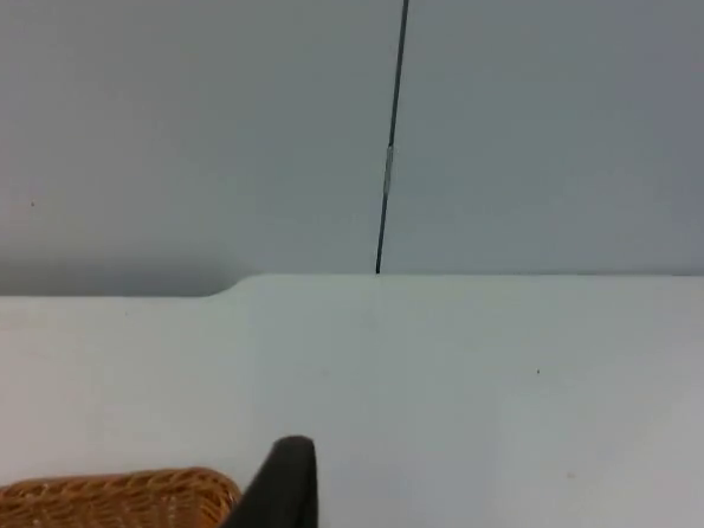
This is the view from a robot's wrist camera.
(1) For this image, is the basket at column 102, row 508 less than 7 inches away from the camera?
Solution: no
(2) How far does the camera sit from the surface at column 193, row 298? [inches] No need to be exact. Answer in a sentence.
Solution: The depth of the surface at column 193, row 298 is 25 inches.
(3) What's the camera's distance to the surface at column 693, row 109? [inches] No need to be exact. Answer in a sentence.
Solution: The distance from the camera to the surface at column 693, row 109 comes out to 21 inches.
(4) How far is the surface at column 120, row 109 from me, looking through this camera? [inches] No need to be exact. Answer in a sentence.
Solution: The distance between the lens and the surface at column 120, row 109 is 21 inches.
